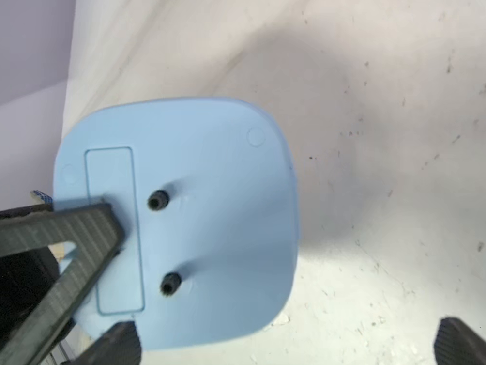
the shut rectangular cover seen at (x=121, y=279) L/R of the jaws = Left
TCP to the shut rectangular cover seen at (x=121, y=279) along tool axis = 2.4 centimetres
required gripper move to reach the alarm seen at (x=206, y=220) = 2.9 centimetres left, 1.4 centimetres up, 3.3 centimetres forward
